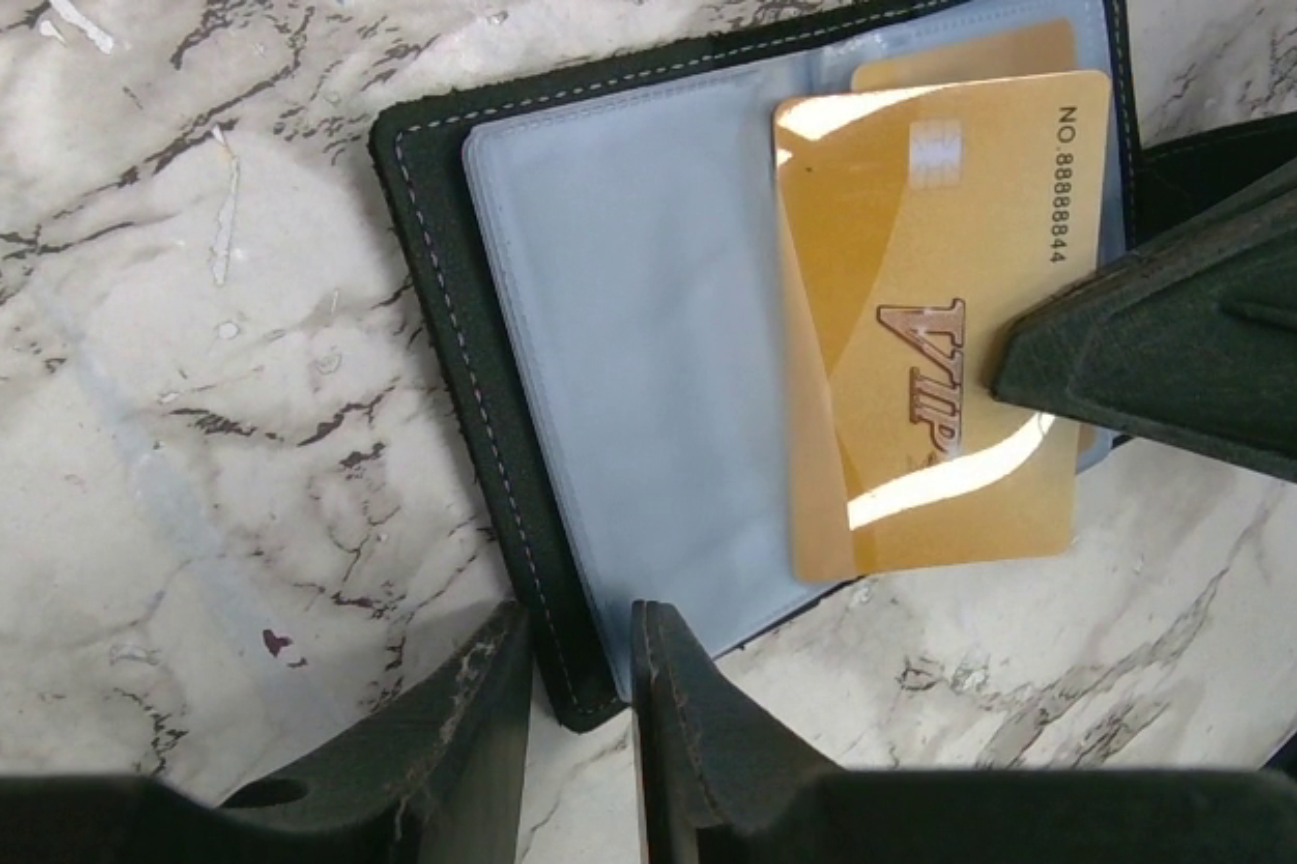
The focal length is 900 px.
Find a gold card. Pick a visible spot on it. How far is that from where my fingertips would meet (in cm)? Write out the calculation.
Where the fingertips would meet: at (586, 621), depth ≈ 14.9 cm
Gold card: at (941, 177), depth ≈ 15.1 cm
Ahead = object depth - fingertip depth = 15.1 - 14.9 = 0.2 cm
Right of the fingertips ≈ 6.0 cm
Down from the fingertips ≈ -7.5 cm
Straight-line distance = √(ahead² + right² + down²) = √(0.2² + 6.0² + (-7.5)²) = 9.6 cm
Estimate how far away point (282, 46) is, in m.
0.118
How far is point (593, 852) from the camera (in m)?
0.171
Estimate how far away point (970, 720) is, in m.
0.213
